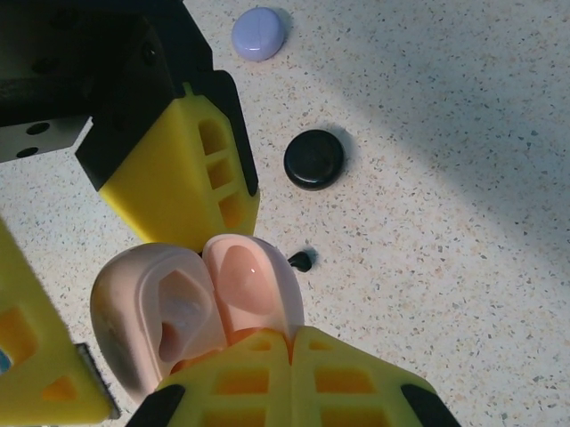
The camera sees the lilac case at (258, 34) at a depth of 12.0 inches.
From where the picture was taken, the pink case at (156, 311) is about 3.0 inches away.
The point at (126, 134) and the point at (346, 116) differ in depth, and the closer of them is the point at (126, 134).
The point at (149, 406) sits 2.2 inches from the camera.
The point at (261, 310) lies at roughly 3.4 inches from the camera.
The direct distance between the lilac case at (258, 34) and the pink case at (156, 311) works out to 11.5 inches.
